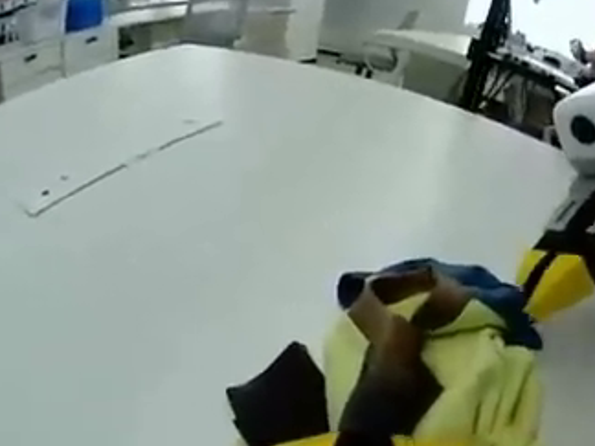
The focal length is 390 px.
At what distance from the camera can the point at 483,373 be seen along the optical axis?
0.503ft

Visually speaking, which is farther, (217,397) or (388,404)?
(217,397)

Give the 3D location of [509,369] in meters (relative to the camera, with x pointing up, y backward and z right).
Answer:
(-0.072, -0.161, 0.105)

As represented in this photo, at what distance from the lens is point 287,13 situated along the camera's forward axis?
357.7 centimetres

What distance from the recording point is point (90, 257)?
0.290 meters

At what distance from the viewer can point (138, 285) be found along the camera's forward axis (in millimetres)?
269

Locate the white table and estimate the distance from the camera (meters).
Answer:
(32, 322), 0.230 meters

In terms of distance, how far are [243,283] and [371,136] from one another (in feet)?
1.104

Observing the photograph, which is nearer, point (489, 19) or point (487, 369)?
point (487, 369)

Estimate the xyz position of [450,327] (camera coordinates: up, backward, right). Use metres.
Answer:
(-0.053, -0.182, 0.078)

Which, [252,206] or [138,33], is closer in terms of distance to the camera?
[252,206]

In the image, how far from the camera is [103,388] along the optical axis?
0.646 ft

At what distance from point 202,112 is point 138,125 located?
101 mm

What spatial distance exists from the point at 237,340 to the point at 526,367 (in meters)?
0.172

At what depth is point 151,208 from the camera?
351mm

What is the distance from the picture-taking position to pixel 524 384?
0.160 m

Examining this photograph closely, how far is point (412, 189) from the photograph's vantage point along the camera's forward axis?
0.415 meters

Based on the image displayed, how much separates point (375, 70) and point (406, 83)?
2.340 feet
